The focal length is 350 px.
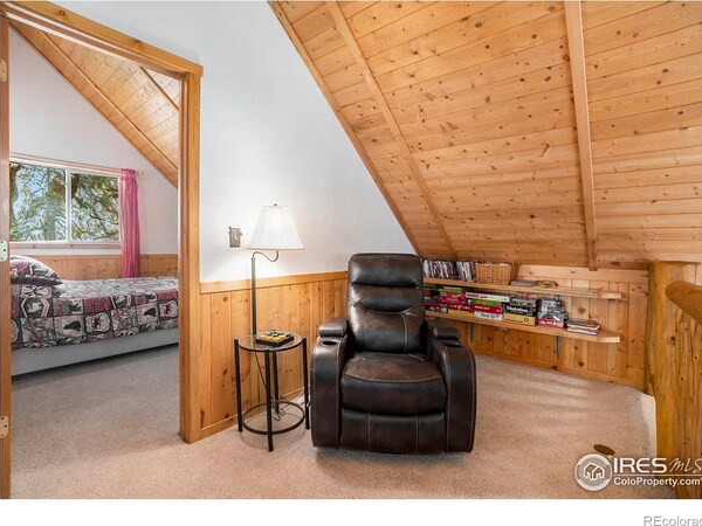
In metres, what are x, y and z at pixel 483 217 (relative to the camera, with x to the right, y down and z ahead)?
(1.14, -0.39, 3.06)

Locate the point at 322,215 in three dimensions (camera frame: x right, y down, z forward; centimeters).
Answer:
(-24, -39, 294)

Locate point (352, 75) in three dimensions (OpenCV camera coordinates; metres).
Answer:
(0.01, -1.38, 2.59)

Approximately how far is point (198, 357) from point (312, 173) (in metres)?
1.60

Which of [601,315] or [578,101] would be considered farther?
[601,315]

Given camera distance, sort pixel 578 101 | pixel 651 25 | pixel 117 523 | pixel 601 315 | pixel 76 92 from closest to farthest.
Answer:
pixel 117 523, pixel 651 25, pixel 578 101, pixel 601 315, pixel 76 92

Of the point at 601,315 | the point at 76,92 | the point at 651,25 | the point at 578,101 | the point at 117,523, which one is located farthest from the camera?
the point at 76,92

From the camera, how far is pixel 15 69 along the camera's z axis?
4138 millimetres

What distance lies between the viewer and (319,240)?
9.62ft

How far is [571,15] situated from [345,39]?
1.28 metres

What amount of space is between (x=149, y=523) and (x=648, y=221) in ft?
10.7

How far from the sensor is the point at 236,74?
226cm

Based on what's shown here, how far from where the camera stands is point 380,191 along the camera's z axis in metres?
3.39

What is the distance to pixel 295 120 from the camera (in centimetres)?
267

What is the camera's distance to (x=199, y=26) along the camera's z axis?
206 centimetres

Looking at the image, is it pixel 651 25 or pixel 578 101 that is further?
pixel 578 101

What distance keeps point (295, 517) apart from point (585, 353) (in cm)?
291

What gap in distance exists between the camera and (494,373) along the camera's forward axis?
125 inches

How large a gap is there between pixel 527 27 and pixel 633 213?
1443mm

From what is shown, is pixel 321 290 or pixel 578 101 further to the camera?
pixel 321 290

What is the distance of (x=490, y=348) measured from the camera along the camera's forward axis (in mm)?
3679

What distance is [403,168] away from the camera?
3.02 meters

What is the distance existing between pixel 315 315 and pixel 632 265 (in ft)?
8.42
